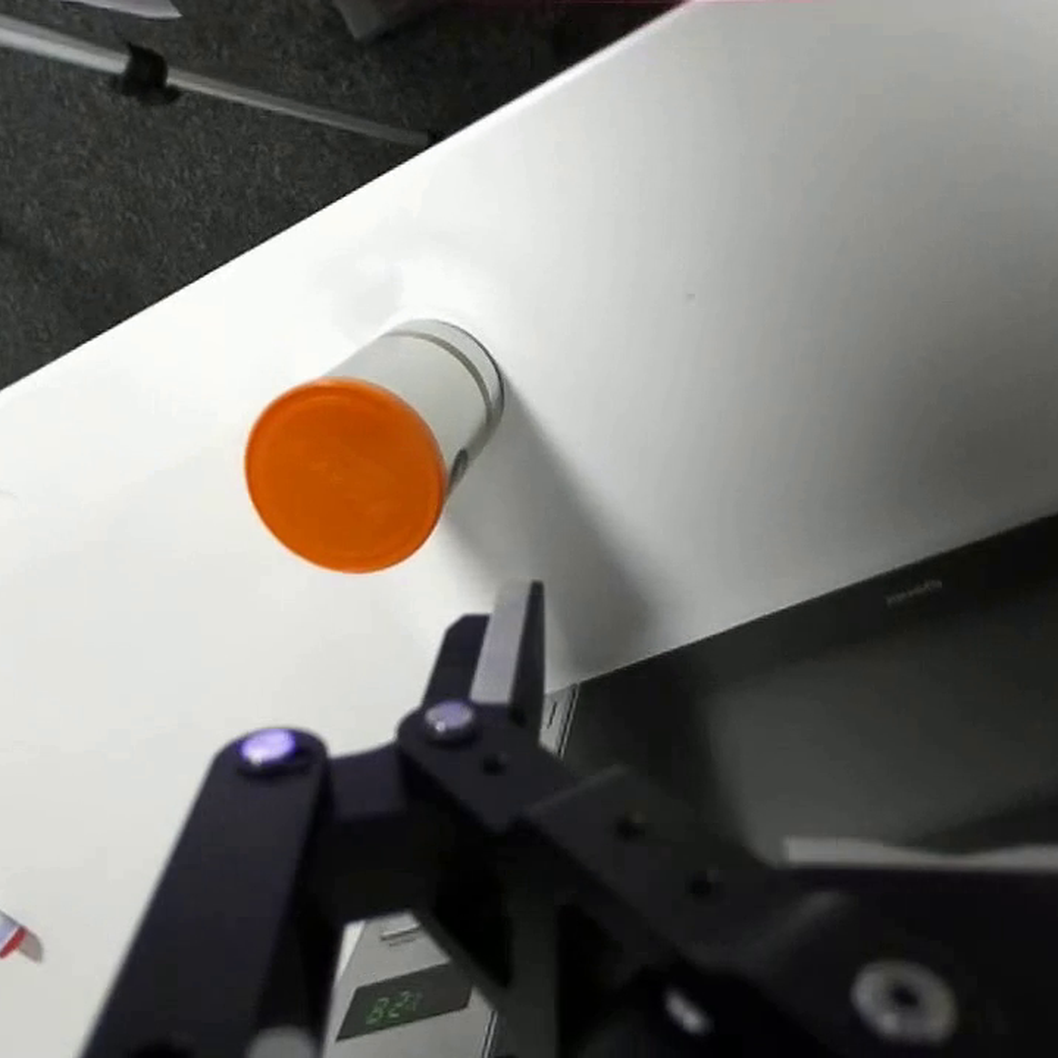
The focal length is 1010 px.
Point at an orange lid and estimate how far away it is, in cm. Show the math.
Position in the image: (343, 445)
Endpoints: (247, 475), (444, 475)
Span in the image = 444 − 247 = 197 px
Real span ≈ 7.5 cm
Depth = focal length × real span ÷ span in the image = 1010 × 7.5 ÷ 197 = 38.5 cm
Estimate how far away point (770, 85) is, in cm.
43.0
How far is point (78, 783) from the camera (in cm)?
62.1
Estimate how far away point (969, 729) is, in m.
0.360
